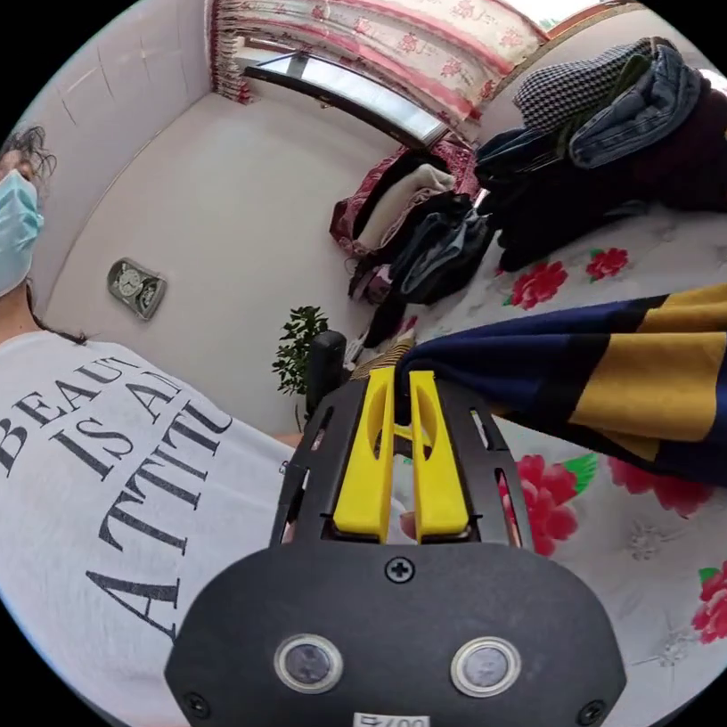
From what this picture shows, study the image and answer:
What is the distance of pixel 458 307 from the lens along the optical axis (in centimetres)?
69.0

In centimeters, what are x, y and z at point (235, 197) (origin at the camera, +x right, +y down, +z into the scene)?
(-89.8, -113.5, 138.3)

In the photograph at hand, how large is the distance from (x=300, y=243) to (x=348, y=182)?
0.626m

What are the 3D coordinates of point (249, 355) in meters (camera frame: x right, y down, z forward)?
(-0.715, -0.052, 1.487)

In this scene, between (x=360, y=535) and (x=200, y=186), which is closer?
(x=360, y=535)

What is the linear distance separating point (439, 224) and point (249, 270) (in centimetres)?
127.9

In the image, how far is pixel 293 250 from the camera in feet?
4.974

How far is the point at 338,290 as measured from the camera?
1.587 m

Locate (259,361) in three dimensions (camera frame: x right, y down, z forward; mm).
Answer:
(-655, -19, 1505)

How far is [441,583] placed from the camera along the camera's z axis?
1.47 inches

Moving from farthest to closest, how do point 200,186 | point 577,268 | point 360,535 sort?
1. point 200,186
2. point 577,268
3. point 360,535

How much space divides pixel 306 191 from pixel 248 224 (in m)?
0.468

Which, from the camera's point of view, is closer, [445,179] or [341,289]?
[445,179]

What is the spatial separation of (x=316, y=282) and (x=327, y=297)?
0.117 meters

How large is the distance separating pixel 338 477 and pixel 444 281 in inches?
31.49

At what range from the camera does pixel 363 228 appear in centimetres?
76.6

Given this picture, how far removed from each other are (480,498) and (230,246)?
5.929ft

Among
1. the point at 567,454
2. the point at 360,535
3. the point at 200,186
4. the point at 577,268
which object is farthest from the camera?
the point at 200,186

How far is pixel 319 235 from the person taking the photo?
154.8 centimetres

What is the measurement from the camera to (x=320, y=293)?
61.65 inches

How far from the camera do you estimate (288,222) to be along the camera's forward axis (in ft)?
4.912

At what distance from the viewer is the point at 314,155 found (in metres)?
1.511

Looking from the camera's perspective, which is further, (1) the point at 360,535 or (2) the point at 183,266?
(2) the point at 183,266
